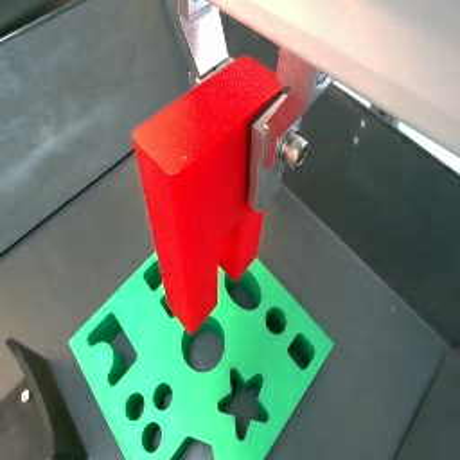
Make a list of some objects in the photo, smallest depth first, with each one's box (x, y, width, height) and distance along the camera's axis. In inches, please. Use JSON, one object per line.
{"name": "black plastic bracket", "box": [0, 338, 88, 122], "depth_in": 13.7}
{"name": "green shape sorter board", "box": [70, 255, 262, 205], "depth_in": 14.0}

